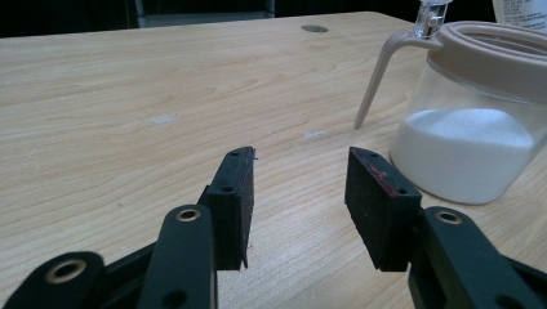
Q: What is the distance between the camera and the spot at (3, 88)? Give it in metres. A rough figure will do.
A: I'd estimate 0.25 meters.
Q: Need depth of the spot at (149, 210) from the camera. Give it in metres. A rough figure will do.
A: Estimated at 0.16 meters.
Q: Find out if the jar at (471, 142) is farther than 0.2 meters from the camera
A: no
Q: Let me know the depth of the spot at (265, 44). Give it in metres. A rough figure will do.
A: Roughly 0.41 meters.
Q: Tell me the distance from the viewpoint to the spot at (200, 160). Give it in metres. A rough figure will do.
A: Looks like 0.20 meters.
